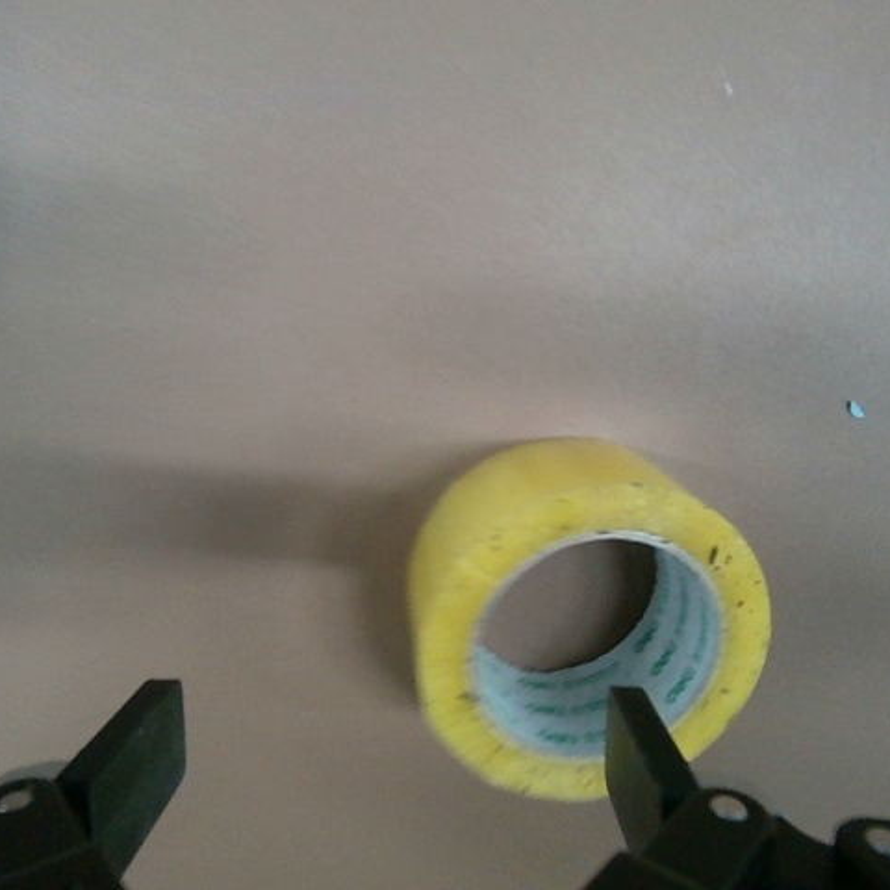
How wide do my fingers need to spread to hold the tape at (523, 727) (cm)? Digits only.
11.4

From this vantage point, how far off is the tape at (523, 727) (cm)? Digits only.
22.9

